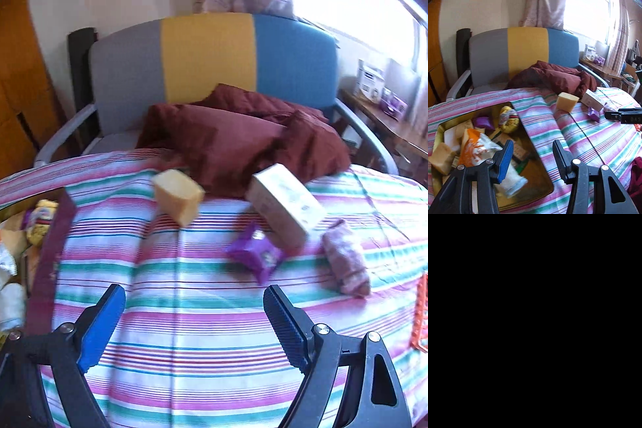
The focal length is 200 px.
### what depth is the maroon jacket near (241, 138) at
In this image, the depth of the maroon jacket near (241, 138) is roughly 30.4 cm.

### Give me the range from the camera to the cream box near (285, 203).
The z-distance from the camera to the cream box near (285, 203) is 23.6 cm.

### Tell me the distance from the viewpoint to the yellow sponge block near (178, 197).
The camera sees the yellow sponge block near (178, 197) at a depth of 23.4 cm.

